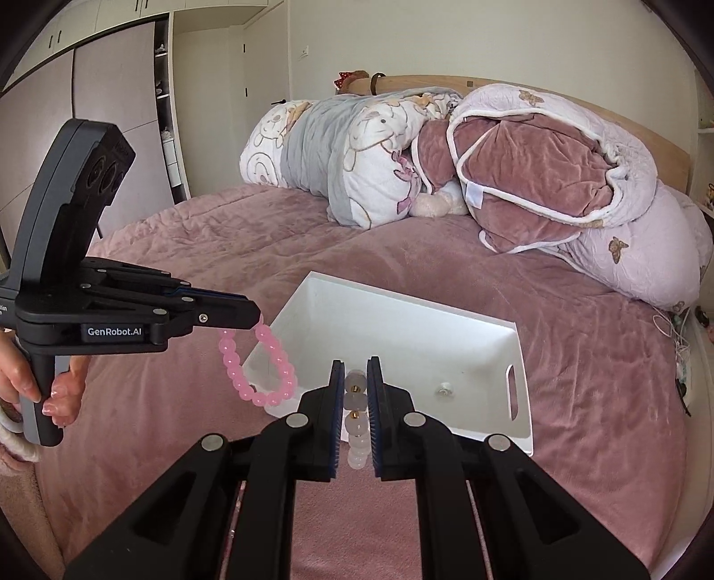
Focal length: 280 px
Estimate the camera's range to point (x=234, y=182).
=> Roughly 258.5 centimeters.
I want to know how far point (x=502, y=169) is from the camera.
=> Somewhere near 52.7 centimeters.
What's the distance to point (x=148, y=304) from the camera position?
=> 10.2 centimeters from the camera.
Not the pixel distance, the real one: how far is point (x=234, y=182) from point (x=518, y=404)?
=> Just about 309.8 centimeters.
Between point (x=381, y=305) and point (x=518, y=404), which is further from where the shot was taken?
=> I think point (x=381, y=305).
Distance, point (x=502, y=169) to point (x=381, y=305)?
=> Best guess: 47.2 centimeters.
